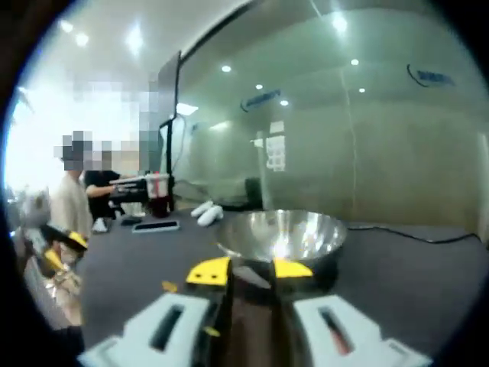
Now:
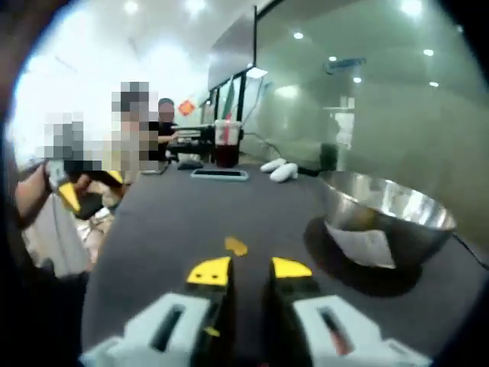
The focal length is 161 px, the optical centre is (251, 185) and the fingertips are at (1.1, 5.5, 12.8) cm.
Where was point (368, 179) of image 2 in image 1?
[264, 215]
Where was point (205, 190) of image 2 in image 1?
[144, 245]
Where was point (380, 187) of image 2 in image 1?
[278, 220]
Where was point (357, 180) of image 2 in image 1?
[253, 219]
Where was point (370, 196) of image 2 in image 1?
[270, 230]
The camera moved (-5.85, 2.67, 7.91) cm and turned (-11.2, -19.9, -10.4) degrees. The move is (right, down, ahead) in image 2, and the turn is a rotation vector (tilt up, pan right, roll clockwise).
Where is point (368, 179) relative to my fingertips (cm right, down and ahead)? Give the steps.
Match in image 1: (264, 215)
Lens distortion: too large to triangulate
Depth ~ 20.7 cm
Right of the camera ~ 18.7 cm
Down from the camera ~ -1.0 cm
From the fingertips = (right, down, depth) - fingertips = (18.7, -1.0, 20.7) - (1.1, 5.5, 12.8) = (17.6, -6.5, 7.9) cm
Between the fingers? no
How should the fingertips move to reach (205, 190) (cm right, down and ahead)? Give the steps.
Match in image 1: (144, 245)
Lens distortion: too large to triangulate
Depth ~ 35.1 cm
Right of the camera ~ -10.4 cm
Down from the camera ~ 1.2 cm
From the fingertips = (right, down, depth) - fingertips = (-10.4, 1.2, 35.1) - (1.1, 5.5, 12.8) = (-11.5, -4.3, 22.3) cm
Between the fingers? no
